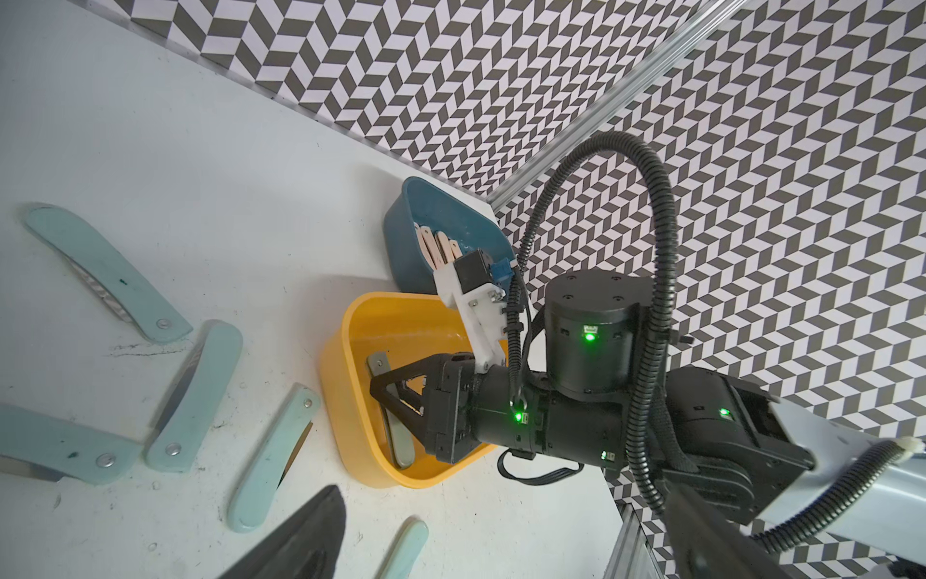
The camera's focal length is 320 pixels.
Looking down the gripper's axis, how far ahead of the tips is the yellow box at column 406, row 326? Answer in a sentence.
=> The along-axis distance from the fingertips to the yellow box at column 406, row 326 works out to 11 inches.
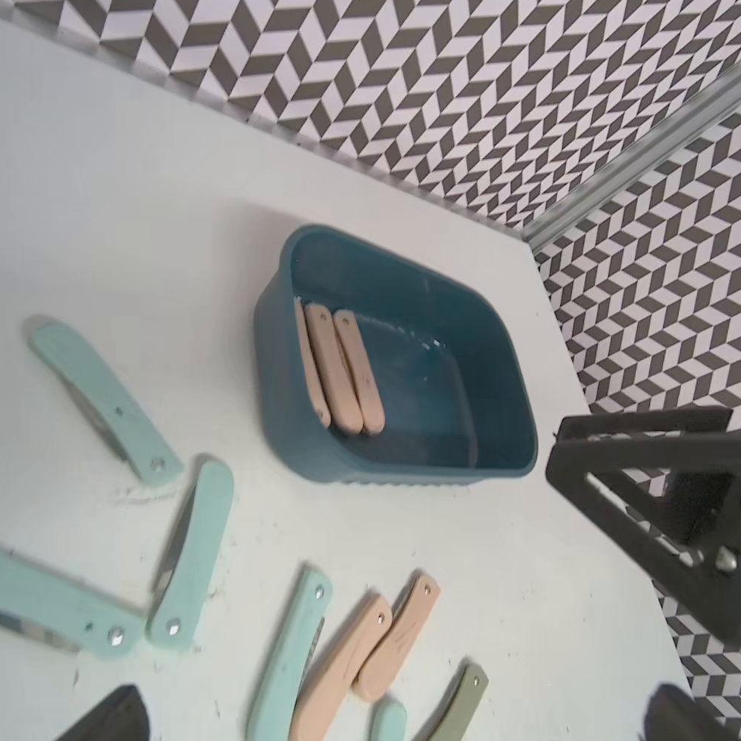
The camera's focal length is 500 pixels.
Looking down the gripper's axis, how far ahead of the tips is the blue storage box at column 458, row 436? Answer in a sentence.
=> The along-axis distance from the fingertips to the blue storage box at column 458, row 436 works out to 14 inches.
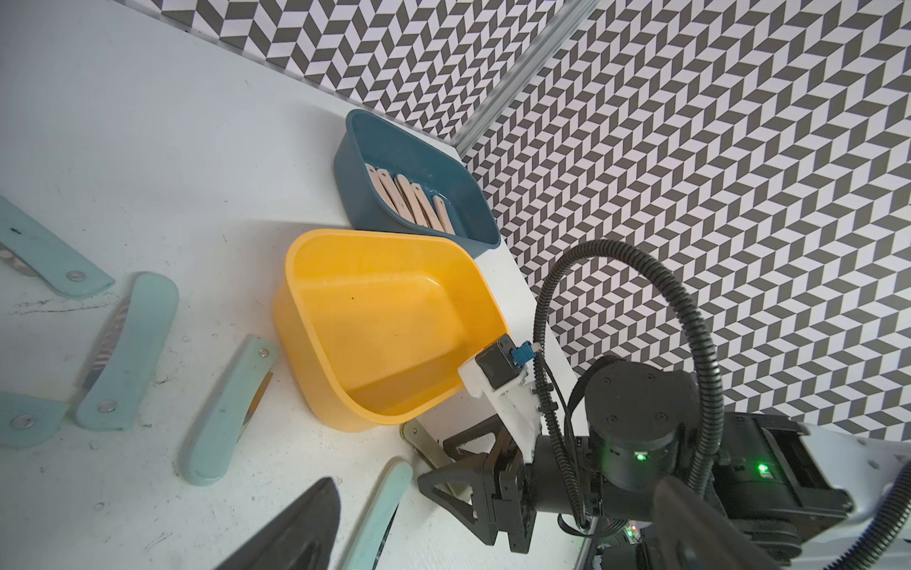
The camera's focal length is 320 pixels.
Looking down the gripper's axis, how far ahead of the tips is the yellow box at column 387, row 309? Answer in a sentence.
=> The along-axis distance from the fingertips to the yellow box at column 387, row 309 works out to 10 inches.
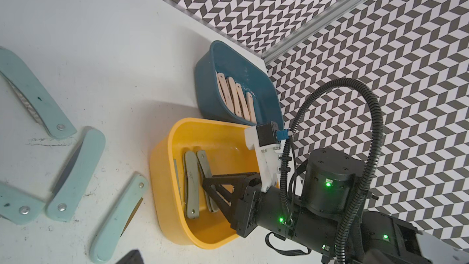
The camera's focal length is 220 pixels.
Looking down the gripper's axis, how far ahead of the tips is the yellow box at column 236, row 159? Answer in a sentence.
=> The along-axis distance from the fingertips to the yellow box at column 236, row 159 works out to 13 inches.
